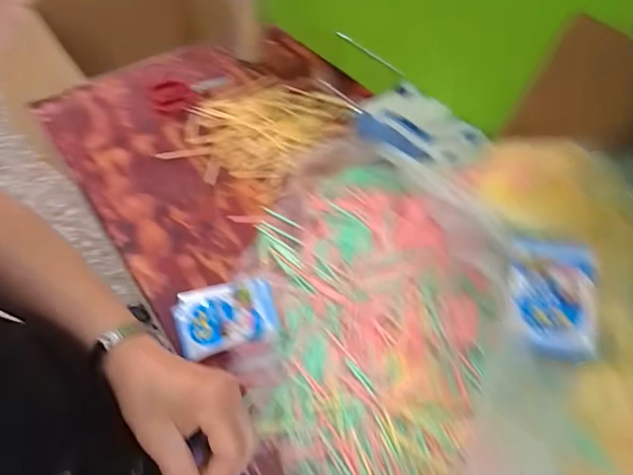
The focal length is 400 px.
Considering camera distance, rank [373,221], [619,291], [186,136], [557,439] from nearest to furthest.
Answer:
[557,439] < [619,291] < [373,221] < [186,136]

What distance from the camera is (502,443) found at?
1.237 feet

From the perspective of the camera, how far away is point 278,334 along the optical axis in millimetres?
460

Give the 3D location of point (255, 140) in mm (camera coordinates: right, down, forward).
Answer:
(-98, -157, 638)

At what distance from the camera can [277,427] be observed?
16.18 inches

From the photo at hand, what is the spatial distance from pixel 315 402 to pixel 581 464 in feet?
0.803

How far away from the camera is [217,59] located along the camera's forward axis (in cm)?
76.3

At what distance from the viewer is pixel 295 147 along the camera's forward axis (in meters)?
0.641

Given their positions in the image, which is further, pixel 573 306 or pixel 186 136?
pixel 186 136

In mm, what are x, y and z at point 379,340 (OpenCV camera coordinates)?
(73, 119, 456)

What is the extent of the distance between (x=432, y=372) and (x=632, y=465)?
0.579 feet

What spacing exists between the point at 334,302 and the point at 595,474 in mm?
290

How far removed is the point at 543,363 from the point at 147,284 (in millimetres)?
464

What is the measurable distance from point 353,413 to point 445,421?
93 mm

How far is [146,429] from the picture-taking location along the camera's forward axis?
26.4cm

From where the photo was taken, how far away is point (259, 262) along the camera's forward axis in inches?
20.92

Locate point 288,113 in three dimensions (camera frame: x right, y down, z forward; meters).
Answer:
(-0.048, -0.211, 0.674)

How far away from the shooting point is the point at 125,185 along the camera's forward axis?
596 millimetres

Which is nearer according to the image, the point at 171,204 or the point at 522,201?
the point at 522,201

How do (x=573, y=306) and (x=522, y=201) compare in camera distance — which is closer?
(x=573, y=306)

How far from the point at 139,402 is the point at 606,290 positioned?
44.1cm

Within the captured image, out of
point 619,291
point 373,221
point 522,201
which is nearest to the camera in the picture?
point 619,291

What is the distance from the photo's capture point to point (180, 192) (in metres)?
0.592
